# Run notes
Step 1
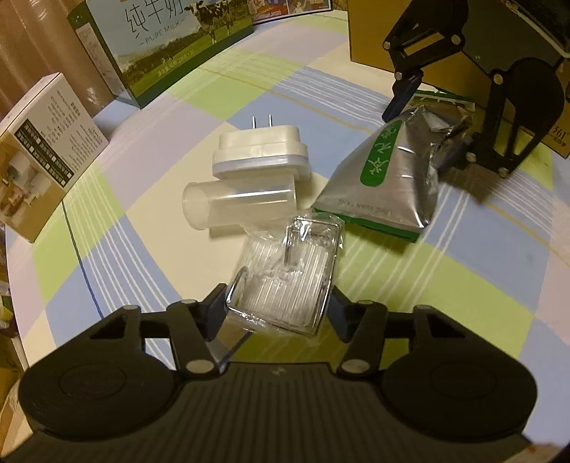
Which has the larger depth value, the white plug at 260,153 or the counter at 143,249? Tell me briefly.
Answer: The counter is deeper.
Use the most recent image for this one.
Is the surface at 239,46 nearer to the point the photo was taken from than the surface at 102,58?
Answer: No.
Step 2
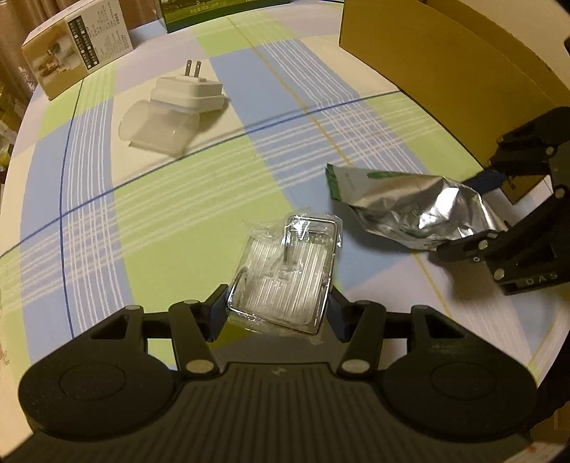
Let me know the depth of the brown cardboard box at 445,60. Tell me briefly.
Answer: Maybe 8.0 inches.
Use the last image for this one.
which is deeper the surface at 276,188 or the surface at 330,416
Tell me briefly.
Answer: The surface at 276,188, by depth.
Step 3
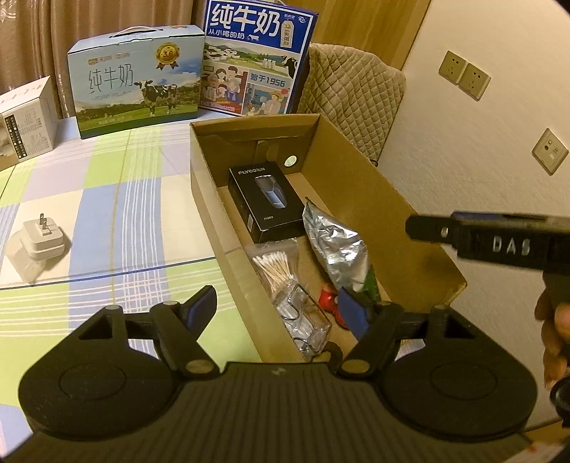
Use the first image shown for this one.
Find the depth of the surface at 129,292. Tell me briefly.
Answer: Roughly 7.5 inches from the viewpoint.
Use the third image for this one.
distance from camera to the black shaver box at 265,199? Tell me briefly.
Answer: About 14.5 inches from the camera.
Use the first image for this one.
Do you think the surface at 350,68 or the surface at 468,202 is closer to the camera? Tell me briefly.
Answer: The surface at 468,202 sits closer.
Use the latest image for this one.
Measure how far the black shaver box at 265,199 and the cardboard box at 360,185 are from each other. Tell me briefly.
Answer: The distance is about 5.4 inches.
